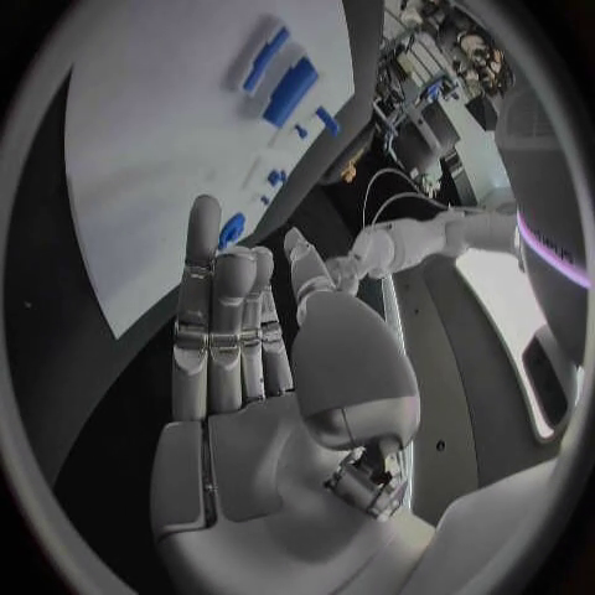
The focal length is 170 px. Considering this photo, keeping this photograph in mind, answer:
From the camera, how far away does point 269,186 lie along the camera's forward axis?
0.312 metres

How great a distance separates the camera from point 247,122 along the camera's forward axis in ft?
0.430

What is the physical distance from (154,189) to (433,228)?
601 mm

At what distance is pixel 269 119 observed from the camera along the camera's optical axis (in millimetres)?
123

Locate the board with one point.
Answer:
(149, 138)

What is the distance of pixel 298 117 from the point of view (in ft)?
0.594

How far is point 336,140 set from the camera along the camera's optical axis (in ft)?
1.406

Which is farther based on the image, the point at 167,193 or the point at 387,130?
the point at 387,130

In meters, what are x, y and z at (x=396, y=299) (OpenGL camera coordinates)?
(1.949, -0.039, -2.797)

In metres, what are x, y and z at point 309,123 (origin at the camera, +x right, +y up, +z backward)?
(0.027, 0.230, -0.218)

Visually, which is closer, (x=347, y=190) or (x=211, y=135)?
(x=211, y=135)

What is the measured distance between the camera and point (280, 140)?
205mm

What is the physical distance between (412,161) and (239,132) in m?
1.423

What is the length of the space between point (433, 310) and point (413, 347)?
0.578 metres

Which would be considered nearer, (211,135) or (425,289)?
(211,135)

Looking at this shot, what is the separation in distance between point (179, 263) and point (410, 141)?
152.1 centimetres

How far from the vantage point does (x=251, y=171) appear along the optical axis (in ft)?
0.704

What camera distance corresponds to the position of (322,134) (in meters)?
0.316
